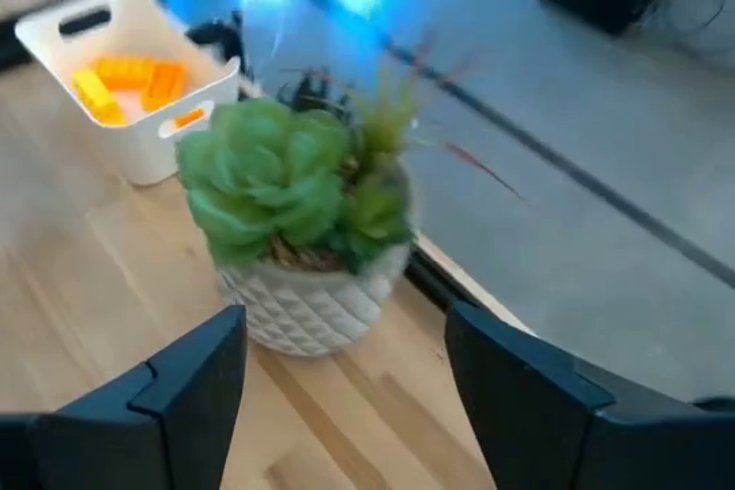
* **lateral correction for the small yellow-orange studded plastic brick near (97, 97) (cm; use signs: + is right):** -21.8
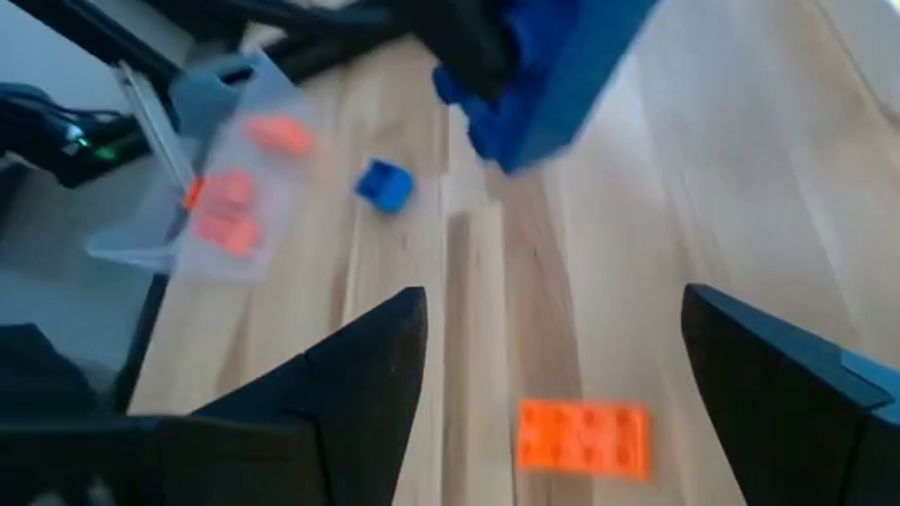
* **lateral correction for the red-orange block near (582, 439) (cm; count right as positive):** +2.4
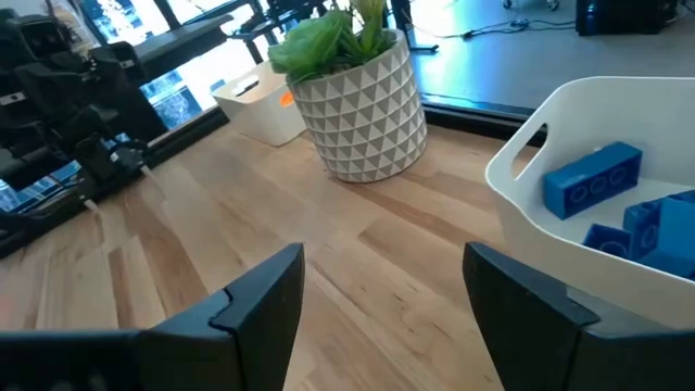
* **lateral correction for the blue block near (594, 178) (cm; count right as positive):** +16.0
